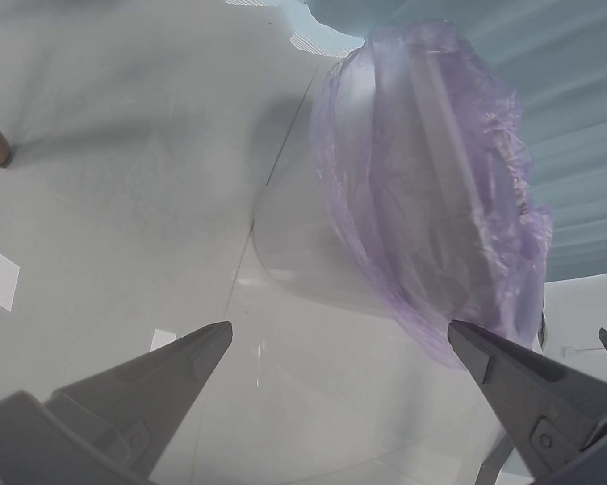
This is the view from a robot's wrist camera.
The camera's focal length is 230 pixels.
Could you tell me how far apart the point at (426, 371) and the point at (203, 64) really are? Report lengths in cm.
The distance is about 71.2 cm.

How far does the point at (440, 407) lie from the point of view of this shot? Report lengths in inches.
It's about 18.2 in away.

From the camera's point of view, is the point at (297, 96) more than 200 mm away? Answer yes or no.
Yes.

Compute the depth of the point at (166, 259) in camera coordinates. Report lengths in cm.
About 22.4 cm from the camera.

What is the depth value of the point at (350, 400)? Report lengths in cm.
32.8 cm or so.

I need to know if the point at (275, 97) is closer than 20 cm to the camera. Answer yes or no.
No.

